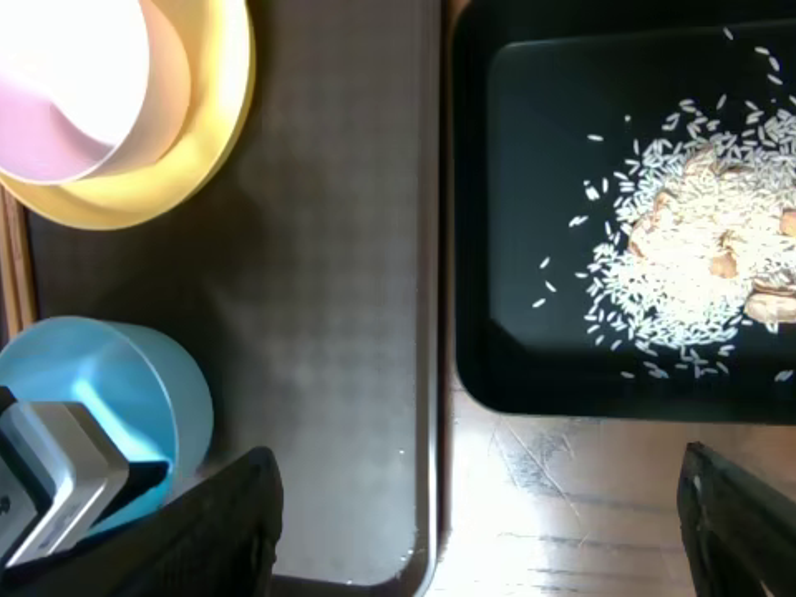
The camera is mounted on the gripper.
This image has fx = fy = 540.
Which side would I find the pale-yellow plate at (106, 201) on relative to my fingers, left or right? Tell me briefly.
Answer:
Left, judging by the image.
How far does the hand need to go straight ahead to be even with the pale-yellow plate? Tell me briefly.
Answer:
9.0 inches or so.
